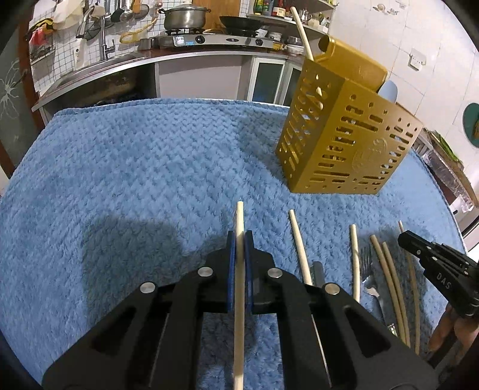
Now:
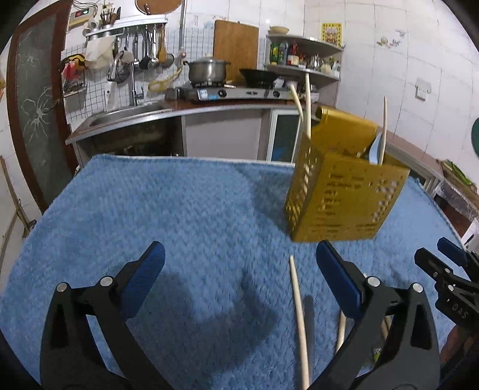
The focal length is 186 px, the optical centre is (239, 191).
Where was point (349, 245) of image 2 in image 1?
[353, 199]
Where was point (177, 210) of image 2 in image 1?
[144, 156]
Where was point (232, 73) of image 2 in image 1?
[212, 22]
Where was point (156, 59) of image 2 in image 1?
[130, 10]
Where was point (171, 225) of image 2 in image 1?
[135, 175]
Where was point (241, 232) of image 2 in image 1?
[226, 179]
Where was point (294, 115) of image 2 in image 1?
[276, 64]
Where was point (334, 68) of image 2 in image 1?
[323, 24]
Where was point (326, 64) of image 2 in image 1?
[315, 19]
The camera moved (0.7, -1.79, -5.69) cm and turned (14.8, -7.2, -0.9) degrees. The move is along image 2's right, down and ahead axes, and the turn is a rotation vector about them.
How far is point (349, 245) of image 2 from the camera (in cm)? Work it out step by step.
Match in image 1: (353, 199)
Lens distortion: too large to triangulate
Estimated depth ≈ 23.2 cm
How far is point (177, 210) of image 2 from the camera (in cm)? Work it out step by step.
Match in image 1: (144, 156)
Lens distortion: too large to triangulate
Estimated depth ≈ 27.0 cm
